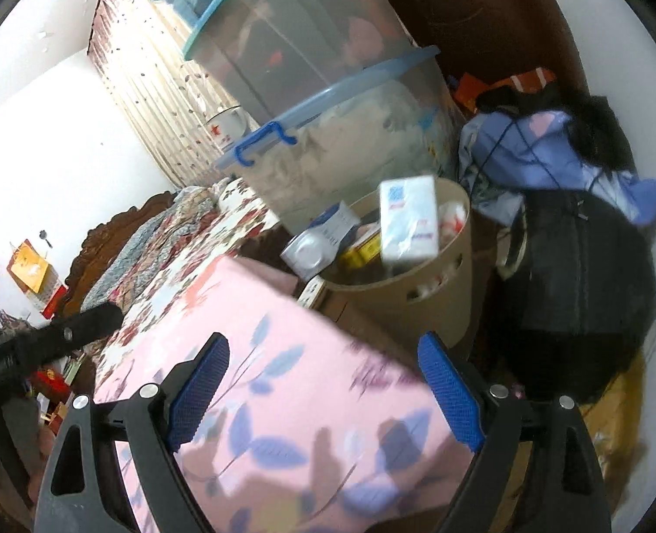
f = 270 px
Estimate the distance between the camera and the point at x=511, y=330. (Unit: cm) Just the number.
37.3
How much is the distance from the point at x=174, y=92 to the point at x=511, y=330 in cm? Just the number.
206.0
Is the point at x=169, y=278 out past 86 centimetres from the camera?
yes
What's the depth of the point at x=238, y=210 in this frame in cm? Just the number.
124.4
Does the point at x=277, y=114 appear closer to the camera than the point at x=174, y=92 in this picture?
yes
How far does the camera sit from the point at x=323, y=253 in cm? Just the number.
28.1
